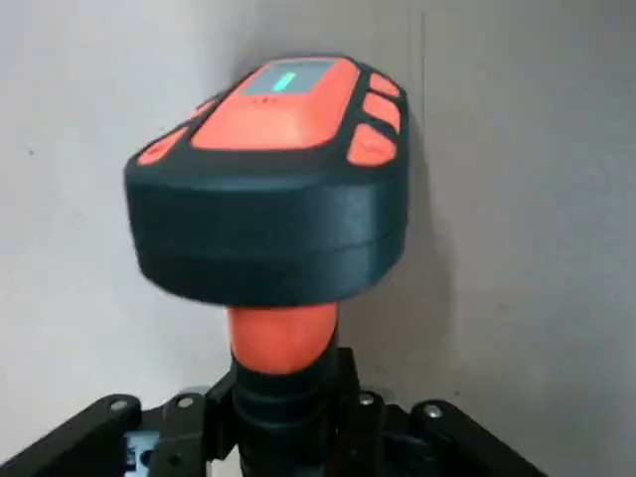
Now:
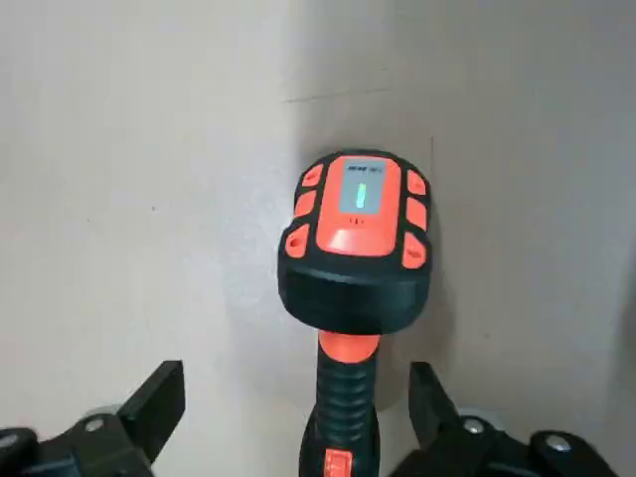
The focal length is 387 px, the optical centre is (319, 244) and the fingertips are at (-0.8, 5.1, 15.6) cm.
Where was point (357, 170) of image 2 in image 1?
[289, 65]
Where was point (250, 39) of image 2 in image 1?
out of view
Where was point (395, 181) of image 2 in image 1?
[346, 74]
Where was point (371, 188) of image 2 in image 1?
[304, 75]
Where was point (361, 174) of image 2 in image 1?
[293, 67]
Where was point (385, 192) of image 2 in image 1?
[326, 78]
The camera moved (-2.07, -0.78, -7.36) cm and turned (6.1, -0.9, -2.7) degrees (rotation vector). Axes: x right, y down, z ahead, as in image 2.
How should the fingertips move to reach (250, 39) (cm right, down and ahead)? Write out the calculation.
In image 1: out of view, so can't triangulate
Depth by eye ≈ 21.9 cm
Right of the camera = (x - centre x) · depth / focal length = (250 - 319) · 21.9 / 387 = -3.9 cm
Down from the camera = (y - centre y) · depth / focal length = (39 - 244) · 21.9 / 387 = -11.6 cm
From the fingertips = (right, down, depth) - fingertips = (-3.9, -11.6, 21.9) - (-0.8, 5.1, 15.6) = (-3.1, -16.7, 6.3) cm
Between the fingers? no
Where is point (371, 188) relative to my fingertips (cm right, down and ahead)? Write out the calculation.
In image 1: (304, 75)
Lens distortion: small
Corrected for the turn = (304, 75) rotated by (-6.1, 0.9, 2.7) degrees = (317, 122)
Shift in y = 122 - 188 = -66 px
Pixels from centre = 122 - 244 = -122 px
Depth = (focal length · move down - pixels from centre · move ahead) / shift = (387 · (-0.78) - (-122) · (-7.36)) / (-66) = (-301.86 - 897.92) / (-66) = -1199.78 / (-66) = 18.2 cm
Right of the camera = (x - centre x) · depth / focal length = (371 - 319) · 18.2 / 387 = 2.4 cm
Down from the camera = (y - centre y) · depth / focal length = (188 - 244) · 18.2 / 387 = -2.6 cm
From the fingertips = (right, down, depth) - fingertips = (2.4, -2.6, 18.2) - (-0.8, 5.1, 15.6) = (3.2, -7.7, 2.6) cm
Between the fingers? no
